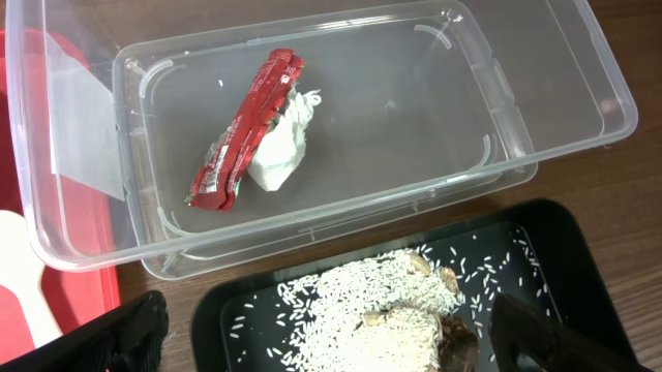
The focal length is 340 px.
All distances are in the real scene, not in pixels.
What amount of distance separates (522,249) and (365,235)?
0.418 feet

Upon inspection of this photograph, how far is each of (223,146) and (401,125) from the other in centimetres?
14.6

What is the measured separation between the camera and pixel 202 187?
0.220 metres

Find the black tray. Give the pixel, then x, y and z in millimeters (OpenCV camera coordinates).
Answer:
[559,248], at (172, 47, 247)

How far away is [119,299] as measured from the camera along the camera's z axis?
0.692ft

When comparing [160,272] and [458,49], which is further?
[458,49]

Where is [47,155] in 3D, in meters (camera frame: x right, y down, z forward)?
(-0.128, -0.013, 0.151)

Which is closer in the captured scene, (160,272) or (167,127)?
(160,272)

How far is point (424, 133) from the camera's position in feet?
0.925

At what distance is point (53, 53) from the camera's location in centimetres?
17.4

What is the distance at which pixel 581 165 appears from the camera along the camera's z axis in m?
0.294

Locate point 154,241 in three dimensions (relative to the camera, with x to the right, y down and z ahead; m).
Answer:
(-0.118, 0.039, 0.228)

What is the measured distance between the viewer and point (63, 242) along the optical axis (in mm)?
139

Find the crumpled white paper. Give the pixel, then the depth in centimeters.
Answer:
(281,150), 22.1 centimeters

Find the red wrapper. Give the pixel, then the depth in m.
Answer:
[249, 128], 0.220 m

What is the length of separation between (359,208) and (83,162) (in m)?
0.147

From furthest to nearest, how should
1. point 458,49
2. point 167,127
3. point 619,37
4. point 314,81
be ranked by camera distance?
1. point 619,37
2. point 458,49
3. point 314,81
4. point 167,127

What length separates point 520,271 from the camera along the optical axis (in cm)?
25.9

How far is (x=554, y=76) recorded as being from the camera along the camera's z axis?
0.759 feet

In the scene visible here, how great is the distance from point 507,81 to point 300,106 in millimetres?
181
